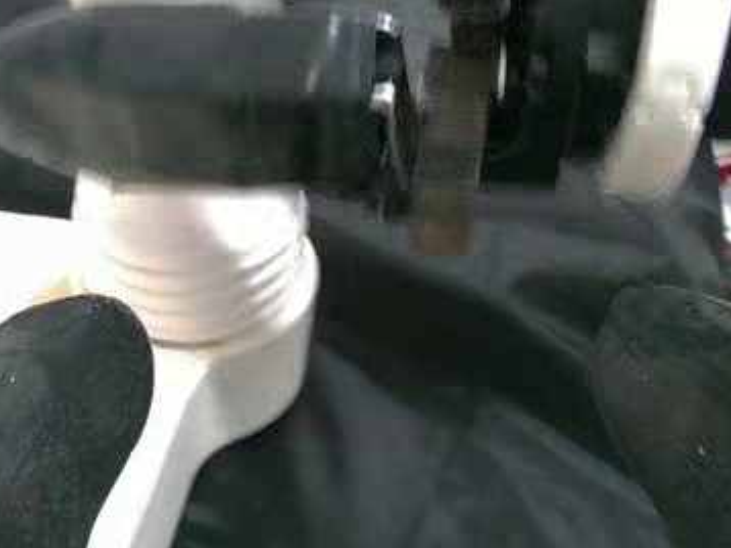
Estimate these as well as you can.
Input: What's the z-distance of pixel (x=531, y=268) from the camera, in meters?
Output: 0.249
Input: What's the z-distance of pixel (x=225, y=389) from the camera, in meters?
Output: 0.188
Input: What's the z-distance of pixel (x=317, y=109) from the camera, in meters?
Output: 0.095
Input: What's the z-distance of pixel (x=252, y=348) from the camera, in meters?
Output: 0.185
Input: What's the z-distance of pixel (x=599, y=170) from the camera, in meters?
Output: 0.122
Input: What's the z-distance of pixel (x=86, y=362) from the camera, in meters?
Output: 0.080
